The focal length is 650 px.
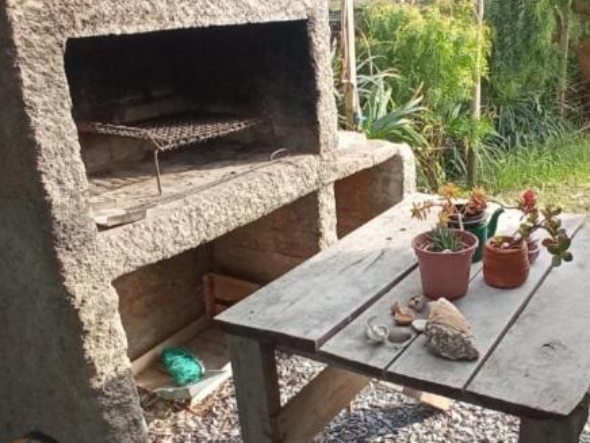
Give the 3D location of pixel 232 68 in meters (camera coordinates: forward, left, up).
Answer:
(3.11, 0.27, 0.71)

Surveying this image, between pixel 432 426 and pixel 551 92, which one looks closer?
pixel 432 426

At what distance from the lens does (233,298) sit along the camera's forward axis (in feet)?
11.3

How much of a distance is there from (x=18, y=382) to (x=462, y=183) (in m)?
4.03

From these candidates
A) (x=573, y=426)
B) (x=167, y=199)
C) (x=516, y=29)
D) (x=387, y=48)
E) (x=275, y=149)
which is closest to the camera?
(x=573, y=426)

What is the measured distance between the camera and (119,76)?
9.90ft

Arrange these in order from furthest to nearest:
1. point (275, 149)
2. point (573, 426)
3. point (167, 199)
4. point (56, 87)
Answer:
point (275, 149) > point (167, 199) > point (56, 87) > point (573, 426)

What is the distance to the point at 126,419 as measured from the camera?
86.2 inches

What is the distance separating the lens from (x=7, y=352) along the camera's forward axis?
2.26m

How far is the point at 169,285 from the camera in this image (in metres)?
3.33

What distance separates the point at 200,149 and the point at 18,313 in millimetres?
1228

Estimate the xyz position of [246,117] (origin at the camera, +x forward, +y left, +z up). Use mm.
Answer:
(3076, 200, 482)

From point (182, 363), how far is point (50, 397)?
84 centimetres

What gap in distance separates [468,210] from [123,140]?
1725mm

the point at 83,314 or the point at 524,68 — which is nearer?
the point at 83,314

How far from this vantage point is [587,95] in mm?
7717

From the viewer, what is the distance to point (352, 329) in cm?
161

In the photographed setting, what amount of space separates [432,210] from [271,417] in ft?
3.36

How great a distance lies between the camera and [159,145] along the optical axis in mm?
2353

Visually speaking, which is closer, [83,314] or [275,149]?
[83,314]

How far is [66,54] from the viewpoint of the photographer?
2.86 meters

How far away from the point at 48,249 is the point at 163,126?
0.99 meters

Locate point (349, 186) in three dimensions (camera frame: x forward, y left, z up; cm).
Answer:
(343, -31, 19)
